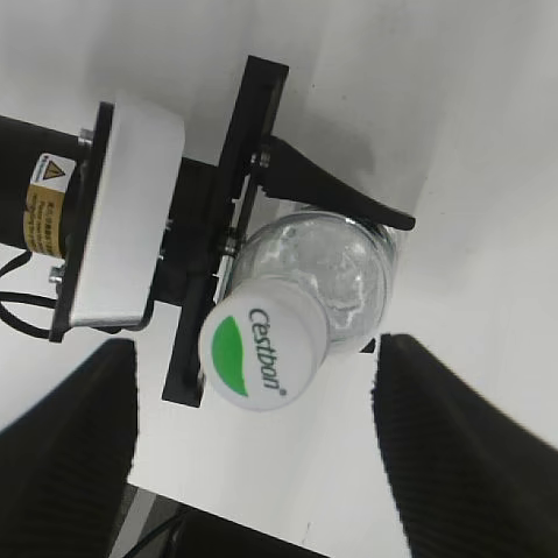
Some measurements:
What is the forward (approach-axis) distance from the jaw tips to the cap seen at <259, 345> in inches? 0.8
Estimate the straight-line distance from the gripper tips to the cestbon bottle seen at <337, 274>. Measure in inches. 3.4
